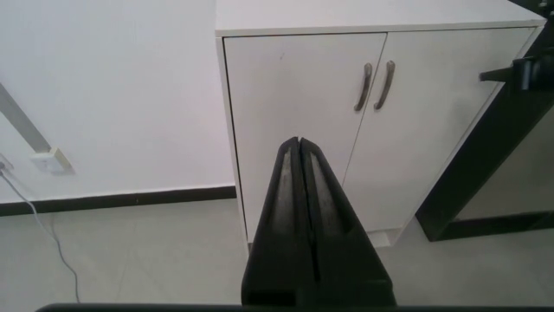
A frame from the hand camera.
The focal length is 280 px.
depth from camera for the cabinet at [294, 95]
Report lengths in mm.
517
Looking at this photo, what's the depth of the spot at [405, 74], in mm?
523
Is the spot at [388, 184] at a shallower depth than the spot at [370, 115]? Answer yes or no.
no
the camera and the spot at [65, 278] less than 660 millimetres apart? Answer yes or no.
no
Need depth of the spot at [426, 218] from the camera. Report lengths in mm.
1113
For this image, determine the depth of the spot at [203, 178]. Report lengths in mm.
1120
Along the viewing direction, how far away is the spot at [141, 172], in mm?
1050
